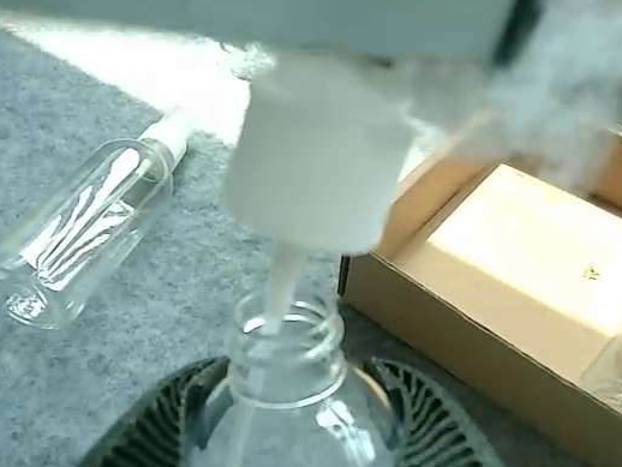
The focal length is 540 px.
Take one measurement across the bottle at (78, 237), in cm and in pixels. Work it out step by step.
Actual span ≈ 13.0 cm
Edge pixels: (7, 313), (188, 123)
Span in pixels = √((188 - 7)² + (313 - 123)²) = 262 px
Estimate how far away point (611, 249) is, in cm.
27.1
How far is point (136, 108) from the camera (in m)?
0.331
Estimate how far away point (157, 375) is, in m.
0.213
